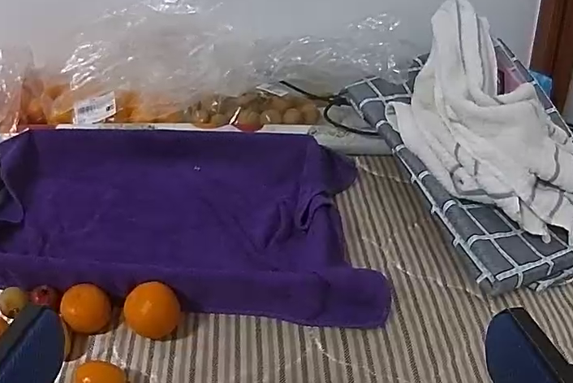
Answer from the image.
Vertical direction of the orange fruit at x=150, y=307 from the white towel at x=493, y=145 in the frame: down
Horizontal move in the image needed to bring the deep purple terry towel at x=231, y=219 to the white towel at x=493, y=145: right.
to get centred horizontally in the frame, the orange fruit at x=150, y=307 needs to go right.
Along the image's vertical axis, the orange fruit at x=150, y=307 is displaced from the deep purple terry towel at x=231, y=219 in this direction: down.
